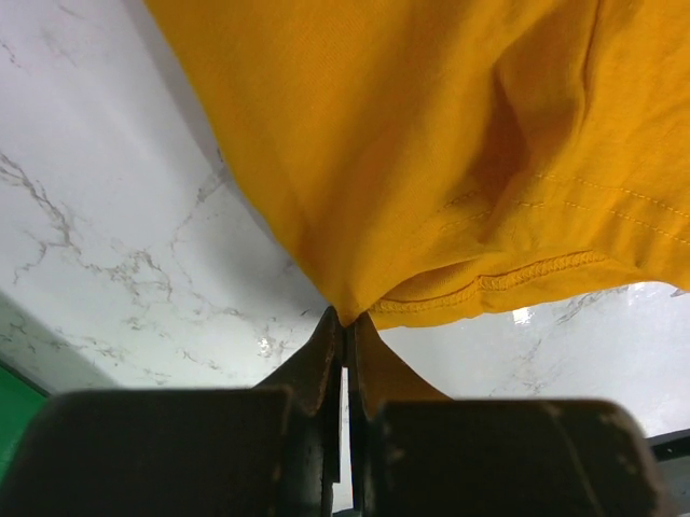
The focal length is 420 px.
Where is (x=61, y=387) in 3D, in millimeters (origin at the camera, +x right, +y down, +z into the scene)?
(-113, 50, 163)

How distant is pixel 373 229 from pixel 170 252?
0.062m

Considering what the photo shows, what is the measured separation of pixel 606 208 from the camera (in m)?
0.124

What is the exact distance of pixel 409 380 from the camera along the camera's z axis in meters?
0.084

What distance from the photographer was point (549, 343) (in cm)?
17.7

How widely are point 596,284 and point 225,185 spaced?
130 mm

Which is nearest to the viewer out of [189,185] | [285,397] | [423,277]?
[285,397]

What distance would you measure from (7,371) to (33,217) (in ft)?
0.228

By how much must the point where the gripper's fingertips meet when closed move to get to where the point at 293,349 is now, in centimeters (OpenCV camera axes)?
(-2.0, 1.6, 1.3)

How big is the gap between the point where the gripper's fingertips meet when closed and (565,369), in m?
0.113

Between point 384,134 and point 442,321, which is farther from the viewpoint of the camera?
point 442,321

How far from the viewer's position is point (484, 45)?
0.095 m

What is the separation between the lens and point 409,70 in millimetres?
98

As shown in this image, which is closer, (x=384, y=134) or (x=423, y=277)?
(x=384, y=134)

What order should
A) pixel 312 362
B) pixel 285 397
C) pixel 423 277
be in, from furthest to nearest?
1. pixel 423 277
2. pixel 312 362
3. pixel 285 397

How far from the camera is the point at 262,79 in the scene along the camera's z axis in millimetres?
97

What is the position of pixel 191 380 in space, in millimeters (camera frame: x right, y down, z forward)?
(-64, 48, 169)

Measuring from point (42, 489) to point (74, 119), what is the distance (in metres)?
0.096

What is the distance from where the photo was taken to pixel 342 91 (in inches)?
4.03

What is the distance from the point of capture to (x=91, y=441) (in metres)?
0.032

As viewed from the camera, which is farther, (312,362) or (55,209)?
(55,209)

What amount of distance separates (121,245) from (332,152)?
68mm

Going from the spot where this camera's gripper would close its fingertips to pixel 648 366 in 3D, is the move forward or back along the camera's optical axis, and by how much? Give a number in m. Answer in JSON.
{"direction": "forward", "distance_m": 0.049}

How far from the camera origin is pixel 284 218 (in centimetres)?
12.2

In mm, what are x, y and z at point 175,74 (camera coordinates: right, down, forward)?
(-40, -42, 95)

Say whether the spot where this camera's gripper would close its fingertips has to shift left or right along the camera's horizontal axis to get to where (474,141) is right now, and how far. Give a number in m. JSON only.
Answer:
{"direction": "right", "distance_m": 0.034}
